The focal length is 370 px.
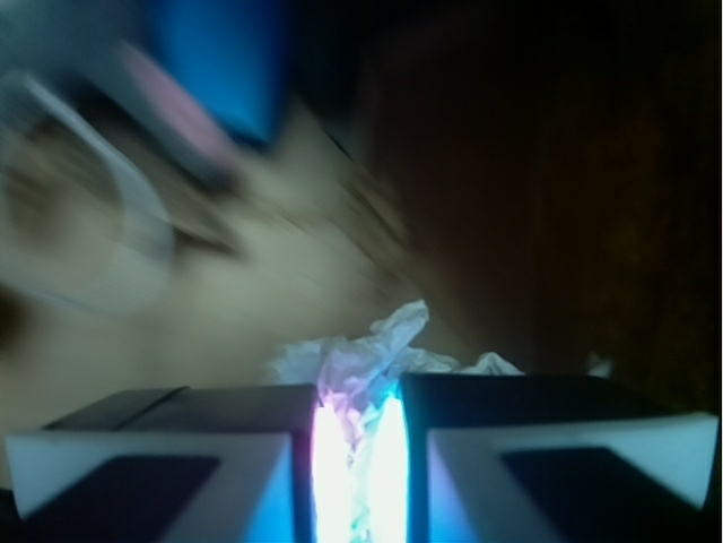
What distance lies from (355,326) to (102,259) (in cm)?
7.4

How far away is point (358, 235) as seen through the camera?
0.362ft

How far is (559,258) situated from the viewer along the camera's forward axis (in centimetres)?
11.9

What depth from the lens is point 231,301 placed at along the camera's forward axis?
0.349 ft

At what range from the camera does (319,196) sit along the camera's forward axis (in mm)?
110

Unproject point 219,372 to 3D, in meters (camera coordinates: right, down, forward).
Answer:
(-0.035, 0.027, 0.105)

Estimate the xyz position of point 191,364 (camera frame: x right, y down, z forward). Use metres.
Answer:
(-0.043, 0.025, 0.104)

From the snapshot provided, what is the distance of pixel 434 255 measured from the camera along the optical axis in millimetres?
114

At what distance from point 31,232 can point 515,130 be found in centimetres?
14.8

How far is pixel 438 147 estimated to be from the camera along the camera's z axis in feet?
0.38

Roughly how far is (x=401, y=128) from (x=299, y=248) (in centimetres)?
4.8

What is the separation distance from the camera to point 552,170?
0.12 metres

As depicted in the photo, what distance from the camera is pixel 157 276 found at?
0.10 metres

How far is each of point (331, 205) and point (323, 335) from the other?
3.8 cm

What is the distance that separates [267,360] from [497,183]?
90 mm

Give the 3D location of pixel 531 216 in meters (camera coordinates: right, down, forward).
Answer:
(0.061, -0.019, 0.119)

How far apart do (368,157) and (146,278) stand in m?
0.07

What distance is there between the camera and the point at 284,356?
0.11 metres
